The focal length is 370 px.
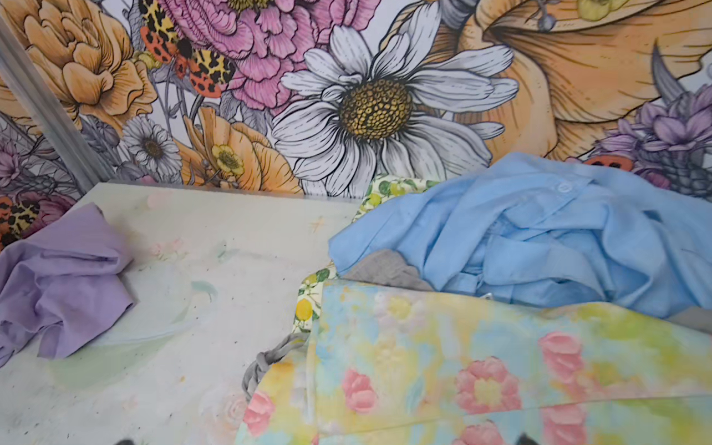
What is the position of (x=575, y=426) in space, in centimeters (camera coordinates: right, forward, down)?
(14.1, 24.8, 12.5)

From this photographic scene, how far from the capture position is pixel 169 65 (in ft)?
1.84

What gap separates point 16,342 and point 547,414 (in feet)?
2.01

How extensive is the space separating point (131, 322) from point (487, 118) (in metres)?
0.52

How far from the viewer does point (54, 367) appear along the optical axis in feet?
1.43

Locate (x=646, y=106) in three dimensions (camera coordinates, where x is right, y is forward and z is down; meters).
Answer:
(0.300, 0.426, -0.112)

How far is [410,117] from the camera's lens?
50.5 cm

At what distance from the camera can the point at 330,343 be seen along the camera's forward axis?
0.33m

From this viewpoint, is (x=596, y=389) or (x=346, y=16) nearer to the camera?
(x=596, y=389)

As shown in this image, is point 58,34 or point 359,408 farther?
point 58,34

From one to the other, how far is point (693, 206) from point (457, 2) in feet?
1.04

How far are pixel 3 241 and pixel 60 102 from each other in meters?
0.26

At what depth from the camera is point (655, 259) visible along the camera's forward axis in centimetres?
32.8

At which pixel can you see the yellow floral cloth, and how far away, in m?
(521, 389), 0.272 m

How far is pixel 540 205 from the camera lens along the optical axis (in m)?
0.38

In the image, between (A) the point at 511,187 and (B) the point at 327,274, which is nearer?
(A) the point at 511,187

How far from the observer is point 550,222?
0.37 meters

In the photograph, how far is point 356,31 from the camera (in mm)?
456
